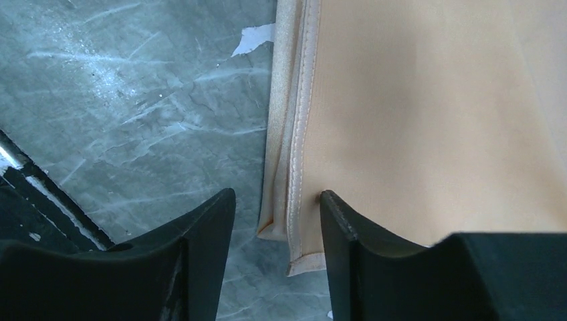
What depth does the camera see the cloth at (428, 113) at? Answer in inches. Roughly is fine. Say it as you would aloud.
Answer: six inches
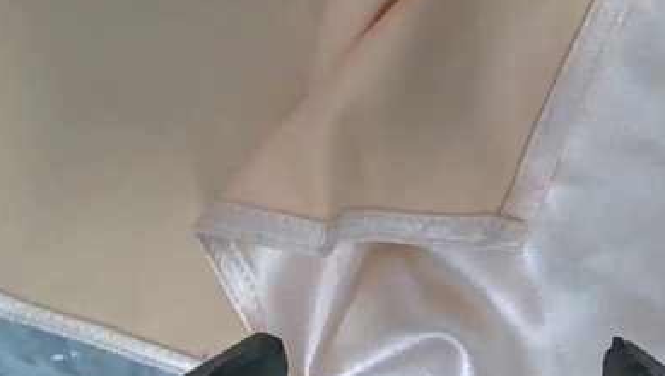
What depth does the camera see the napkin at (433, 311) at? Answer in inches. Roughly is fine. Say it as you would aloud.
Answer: eight inches
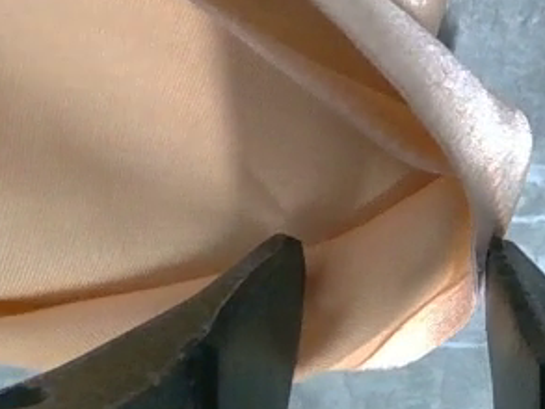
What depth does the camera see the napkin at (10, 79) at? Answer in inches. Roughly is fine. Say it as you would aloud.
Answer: five inches
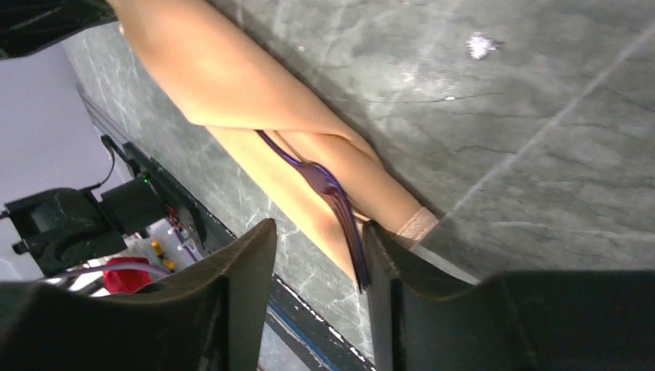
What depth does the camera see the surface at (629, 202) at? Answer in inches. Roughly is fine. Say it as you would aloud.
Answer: three inches
